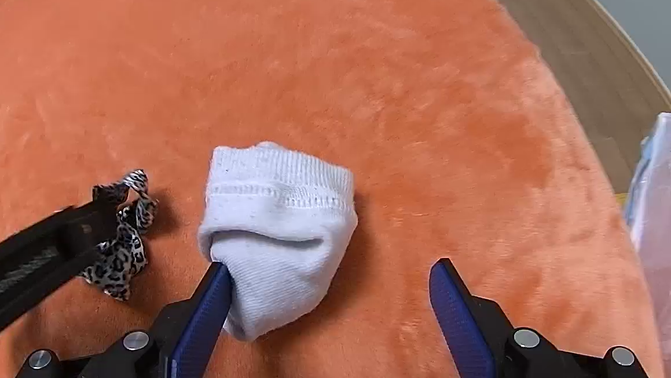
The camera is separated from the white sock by 11 cm.
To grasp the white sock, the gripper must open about 5 cm.
